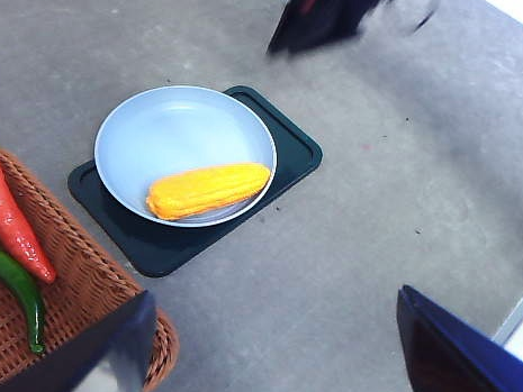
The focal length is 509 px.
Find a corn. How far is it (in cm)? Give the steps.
Position in the image: (208, 190)
Edges: (146, 204), (272, 172)
Span in pixels = sqrt((272 - 146)^2 + (204 - 172)^2) = 130 px
Physical span: about 14.4 cm
Distance = focal length * physical span / span in pixels = 509 * 14.4 / 130 = 56.4 cm
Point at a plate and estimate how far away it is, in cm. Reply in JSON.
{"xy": [170, 135], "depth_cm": 62.9}
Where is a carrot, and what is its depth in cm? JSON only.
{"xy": [1, 207], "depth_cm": 46.9}
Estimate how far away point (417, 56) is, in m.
0.82
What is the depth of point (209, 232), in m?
0.55
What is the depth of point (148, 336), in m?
0.12
